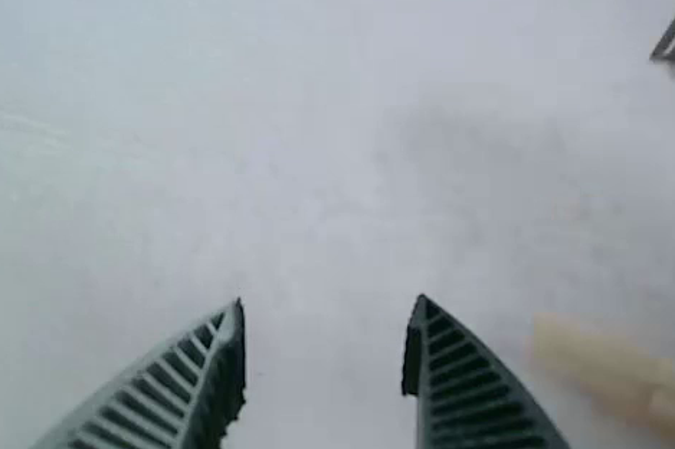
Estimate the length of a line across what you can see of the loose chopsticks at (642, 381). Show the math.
Real size ≈ 2.1 cm
Edge pixels: (626, 421), (653, 354)
Apparent size = √((653 - 626)² + (421 - 354)²) = 72 px
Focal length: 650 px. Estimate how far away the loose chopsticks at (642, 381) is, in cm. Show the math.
Depth = focal length · real size / apparent size = 650 · 2.1 / 72 = 19.0 cm
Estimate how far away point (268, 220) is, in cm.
22.3
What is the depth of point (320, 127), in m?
0.237
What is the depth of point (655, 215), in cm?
20.7
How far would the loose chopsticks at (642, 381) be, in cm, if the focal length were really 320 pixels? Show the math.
Depth = focal length · real size / apparent size = 320 · 2.1 / 72 = 9.3 cm
